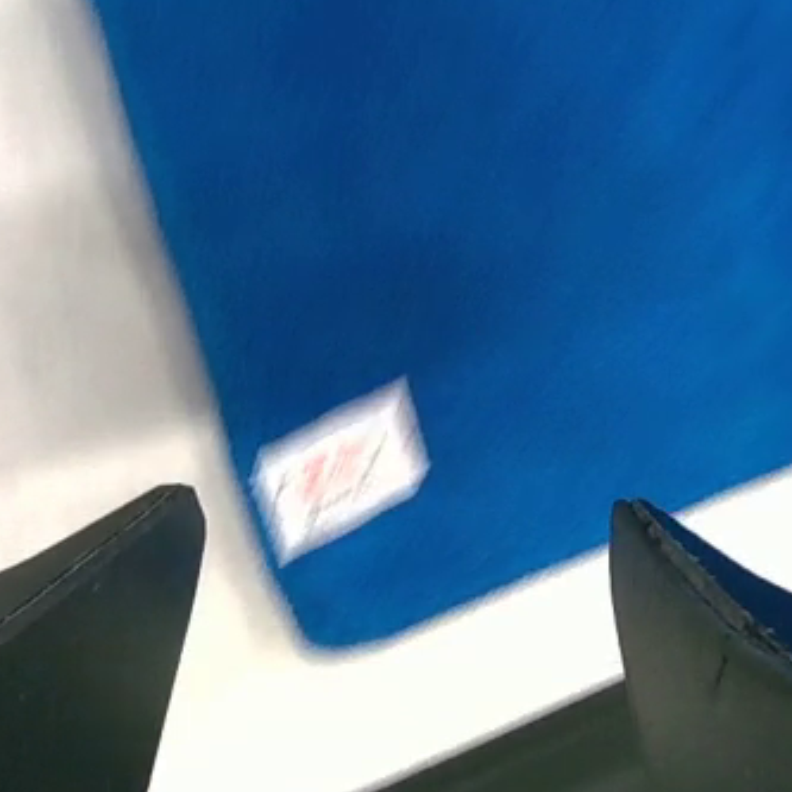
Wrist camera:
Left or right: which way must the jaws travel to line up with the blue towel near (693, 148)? right
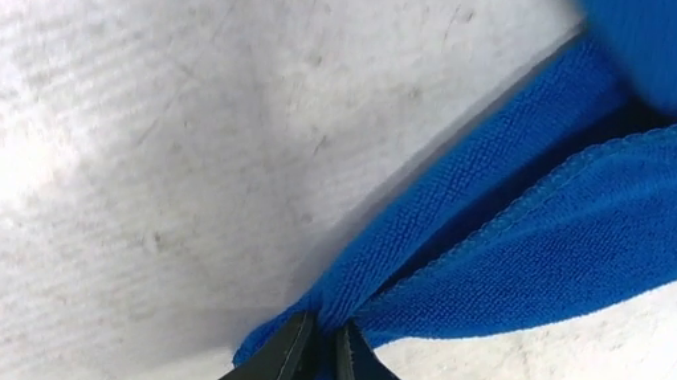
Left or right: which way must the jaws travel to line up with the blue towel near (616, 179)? right
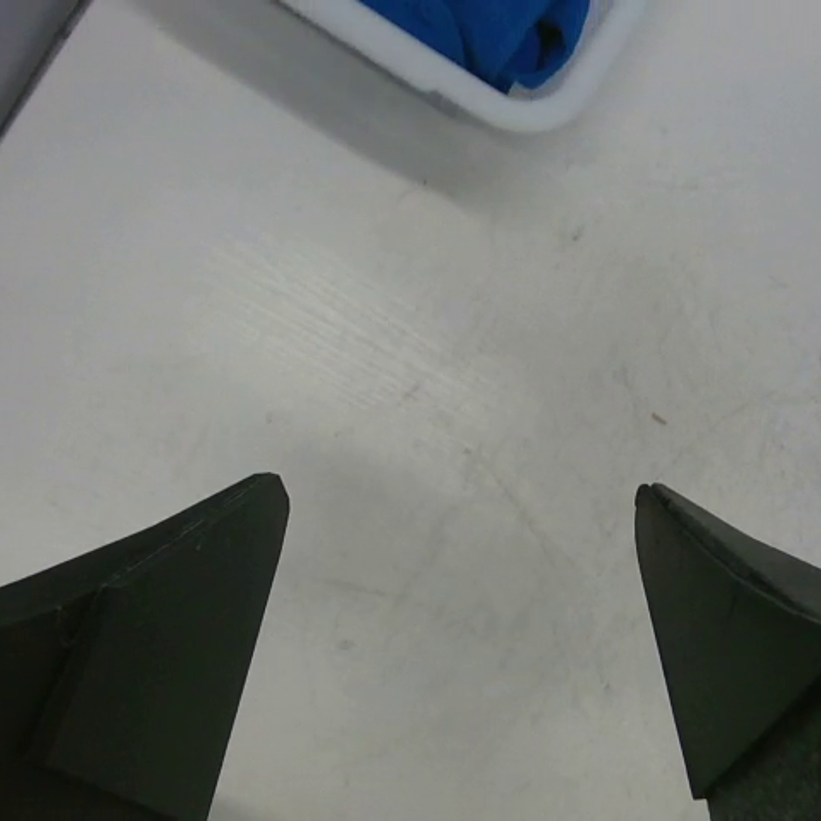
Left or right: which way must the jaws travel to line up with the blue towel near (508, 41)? right
